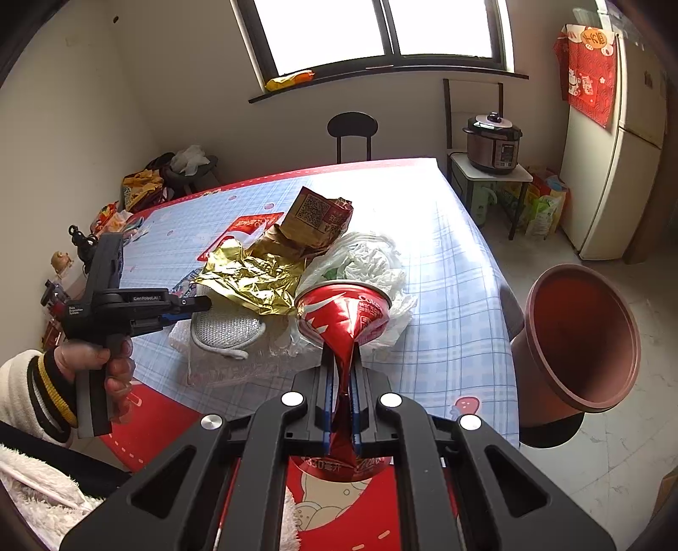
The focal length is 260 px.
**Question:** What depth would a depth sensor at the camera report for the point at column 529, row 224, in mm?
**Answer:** 1190 millimeters

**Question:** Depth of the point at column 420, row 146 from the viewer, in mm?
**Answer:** 1309 millimeters

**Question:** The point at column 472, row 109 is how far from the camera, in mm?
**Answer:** 1071 millimeters

